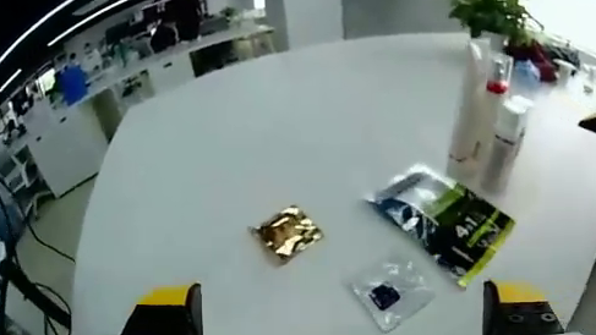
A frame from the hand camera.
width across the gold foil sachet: 6 centimetres
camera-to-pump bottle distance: 25 centimetres
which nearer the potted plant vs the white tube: the white tube
